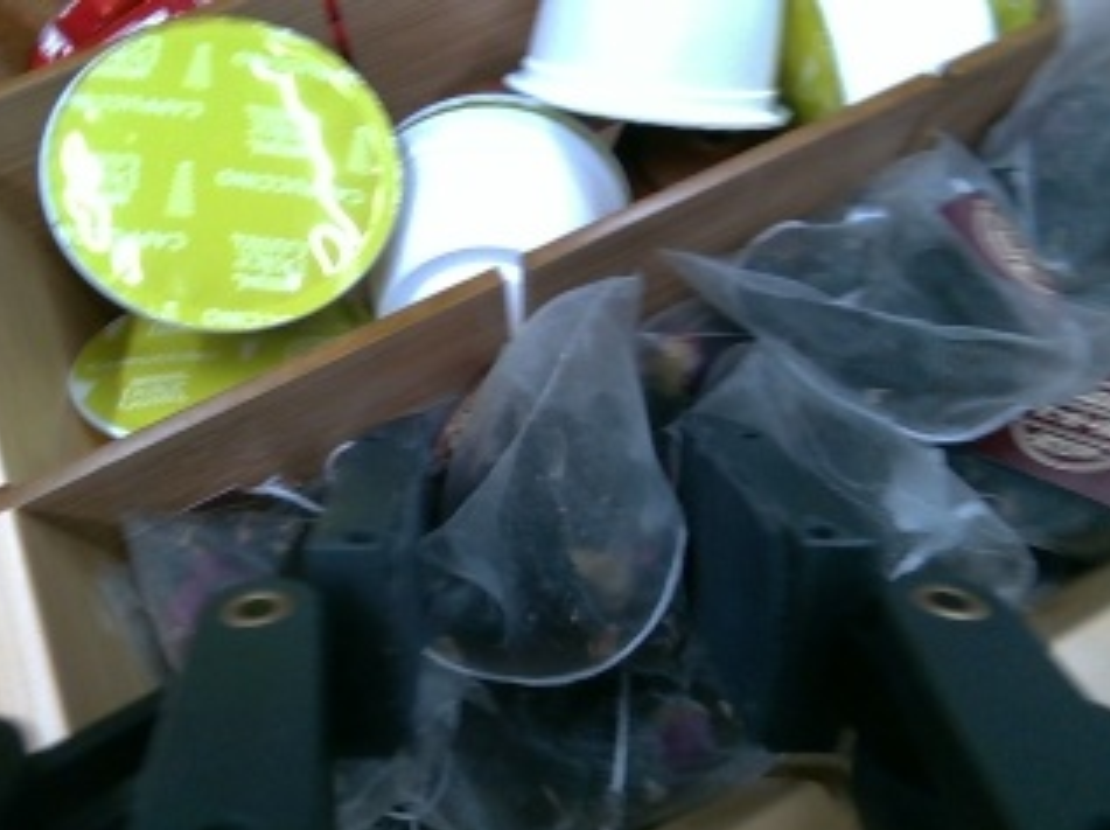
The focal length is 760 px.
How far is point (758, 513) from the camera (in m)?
0.069
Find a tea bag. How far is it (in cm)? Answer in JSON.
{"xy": [555, 544], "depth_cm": 9.5}
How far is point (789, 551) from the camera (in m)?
0.065
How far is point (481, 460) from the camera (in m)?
0.092
